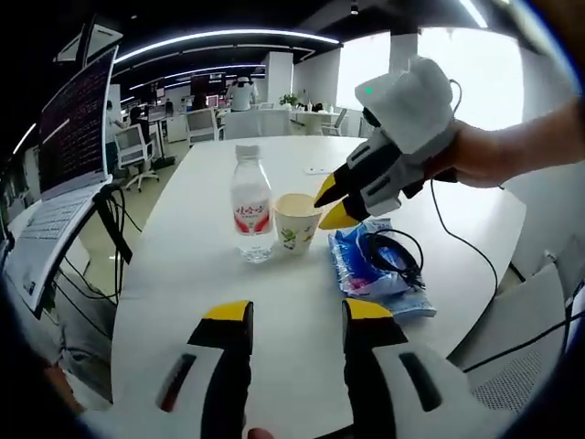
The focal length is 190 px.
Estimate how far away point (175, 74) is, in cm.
380.4
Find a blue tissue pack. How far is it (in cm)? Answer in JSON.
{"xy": [360, 279], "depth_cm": 24.3}
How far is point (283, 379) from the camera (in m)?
0.15
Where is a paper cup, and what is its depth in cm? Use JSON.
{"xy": [297, 217], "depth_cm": 25.8}
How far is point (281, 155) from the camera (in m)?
0.74
